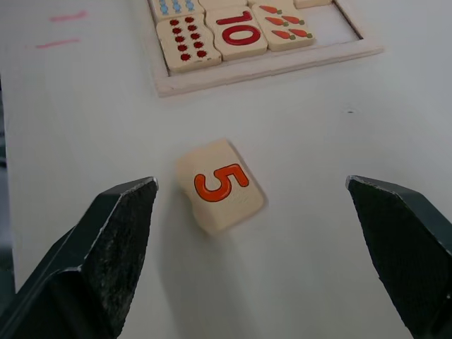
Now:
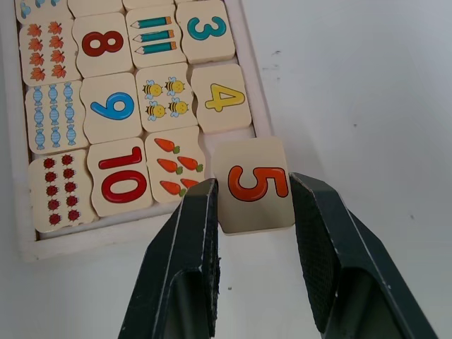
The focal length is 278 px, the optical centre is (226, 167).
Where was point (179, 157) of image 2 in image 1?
[282, 16]
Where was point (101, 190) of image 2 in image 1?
[222, 37]
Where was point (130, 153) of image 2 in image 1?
[241, 15]
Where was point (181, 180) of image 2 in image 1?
[289, 29]
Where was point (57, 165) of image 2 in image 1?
[181, 23]
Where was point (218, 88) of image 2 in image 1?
out of view
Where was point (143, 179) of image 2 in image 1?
[256, 29]
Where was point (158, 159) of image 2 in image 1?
[266, 18]
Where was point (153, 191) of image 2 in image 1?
[267, 36]
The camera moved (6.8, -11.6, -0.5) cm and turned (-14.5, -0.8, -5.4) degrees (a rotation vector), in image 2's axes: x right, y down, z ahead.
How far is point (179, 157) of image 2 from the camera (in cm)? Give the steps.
Match in image 1: (282, 16)
Lens distortion: small
With the camera's turn undone = (282, 16) rotated by (14.5, 0.8, 5.4) degrees = (318, -85)
Disparity in y = -85 - 157 = -242 px
Pixels from centre = -85 - 167 = -252 px
Depth = (focal length × move down - pixels from centre × move ahead) / disparity = (278 × (-11.6) - (-252) × (-0.5)) / (-242) = (-3224.8 - 126) / (-242) = -3350.8 / (-242) = 13.8 cm
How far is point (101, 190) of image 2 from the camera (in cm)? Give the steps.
Match in image 1: (222, 37)
Lens distortion: small
With the camera's turn undone = (222, 37) rotated by (14.5, 0.8, 5.4) degrees = (244, -62)
Disparity in y = -62 - 190 = -252 px
Pixels from centre = -62 - 167 = -229 px
Depth = (focal length × move down - pixels from centre × move ahead) / disparity = (278 × (-11.6) - (-229) × (-0.5)) / (-252) = (-3224.8 - 114.5) / (-252) = -3339.3 / (-252) = 13.3 cm
